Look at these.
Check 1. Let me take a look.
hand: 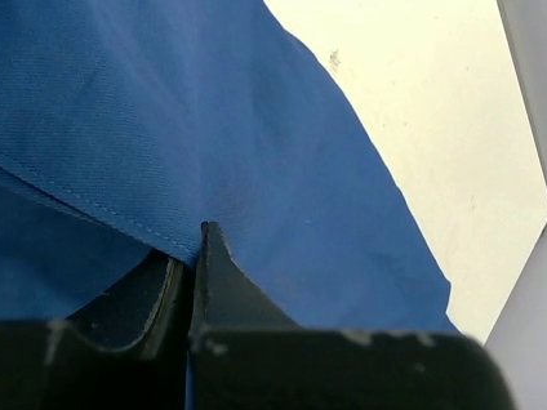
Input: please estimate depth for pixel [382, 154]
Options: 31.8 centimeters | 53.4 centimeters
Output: 53.4 centimeters
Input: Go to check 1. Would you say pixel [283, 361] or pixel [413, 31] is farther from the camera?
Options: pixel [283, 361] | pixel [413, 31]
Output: pixel [413, 31]
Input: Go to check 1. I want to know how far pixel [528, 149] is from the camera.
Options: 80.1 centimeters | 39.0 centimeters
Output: 80.1 centimeters
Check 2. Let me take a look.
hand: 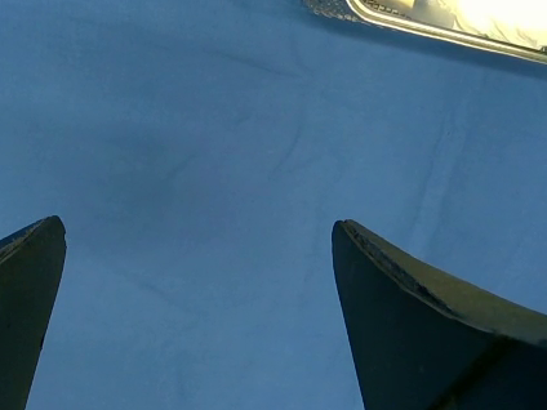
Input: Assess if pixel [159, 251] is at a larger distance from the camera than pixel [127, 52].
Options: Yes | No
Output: Yes
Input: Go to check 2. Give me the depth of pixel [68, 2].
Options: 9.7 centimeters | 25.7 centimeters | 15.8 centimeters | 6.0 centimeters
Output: 25.7 centimeters
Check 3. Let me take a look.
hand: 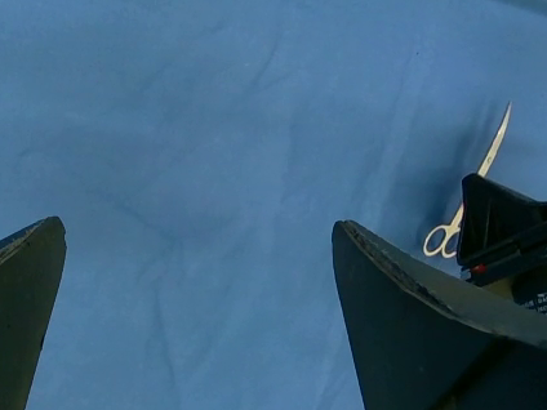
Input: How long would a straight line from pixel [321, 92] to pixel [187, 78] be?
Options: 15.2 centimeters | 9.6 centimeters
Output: 9.6 centimeters
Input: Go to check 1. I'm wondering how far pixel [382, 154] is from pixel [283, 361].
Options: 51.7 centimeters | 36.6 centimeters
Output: 51.7 centimeters
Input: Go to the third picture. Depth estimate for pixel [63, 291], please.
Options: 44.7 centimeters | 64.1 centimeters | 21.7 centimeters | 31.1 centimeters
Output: 31.1 centimeters
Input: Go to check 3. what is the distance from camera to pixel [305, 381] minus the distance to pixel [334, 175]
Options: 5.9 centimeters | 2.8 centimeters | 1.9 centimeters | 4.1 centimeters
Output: 5.9 centimeters
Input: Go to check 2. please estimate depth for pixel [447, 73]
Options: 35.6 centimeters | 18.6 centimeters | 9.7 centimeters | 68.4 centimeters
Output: 35.6 centimeters
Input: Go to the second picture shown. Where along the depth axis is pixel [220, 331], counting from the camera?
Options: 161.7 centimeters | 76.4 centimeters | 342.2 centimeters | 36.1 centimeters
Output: 36.1 centimeters
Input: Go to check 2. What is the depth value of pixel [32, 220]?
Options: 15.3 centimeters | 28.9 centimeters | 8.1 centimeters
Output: 28.9 centimeters
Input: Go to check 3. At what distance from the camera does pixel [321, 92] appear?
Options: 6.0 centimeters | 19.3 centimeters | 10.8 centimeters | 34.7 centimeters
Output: 34.7 centimeters
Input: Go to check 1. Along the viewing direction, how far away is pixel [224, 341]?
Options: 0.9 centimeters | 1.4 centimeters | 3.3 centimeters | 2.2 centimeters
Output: 3.3 centimeters
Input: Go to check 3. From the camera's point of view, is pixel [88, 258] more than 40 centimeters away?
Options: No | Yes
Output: No
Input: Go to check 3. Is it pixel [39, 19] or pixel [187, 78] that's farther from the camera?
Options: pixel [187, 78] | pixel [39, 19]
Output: pixel [187, 78]
